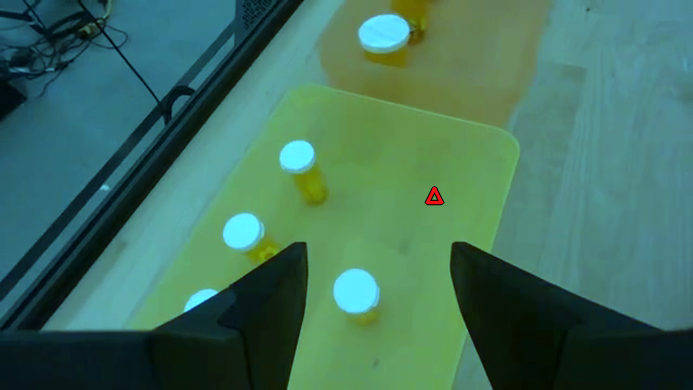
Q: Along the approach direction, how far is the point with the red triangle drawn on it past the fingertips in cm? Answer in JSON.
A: {"estimate_cm": 18.6}
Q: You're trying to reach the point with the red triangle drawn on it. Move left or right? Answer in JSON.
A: {"estimate": "right"}
